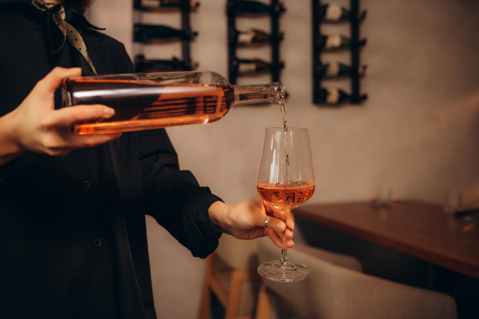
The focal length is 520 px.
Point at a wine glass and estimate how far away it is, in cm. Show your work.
Position in the image: (285, 189)
Edge pixels: (283, 280), (289, 127)
Span in the image = √((289 - 283)² + (280 - 127)²) = 153 px
Actual span ≈ 23.0 cm
Distance = focal length × actual span / span in the image = 520 × 23.0 / 153 = 78.2 cm
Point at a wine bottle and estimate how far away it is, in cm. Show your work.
Position in the image: (162, 98)
Edge pixels: (63, 102), (283, 95)
Span in the image = √((283 - 63)² + (102 - 95)²) = 220 px
Actual span ≈ 28.0 cm
Distance = focal length × actual span / span in the image = 520 × 28.0 / 220 = 66.2 cm
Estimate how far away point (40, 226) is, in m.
0.74
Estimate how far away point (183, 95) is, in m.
0.67
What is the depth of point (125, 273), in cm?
78.9
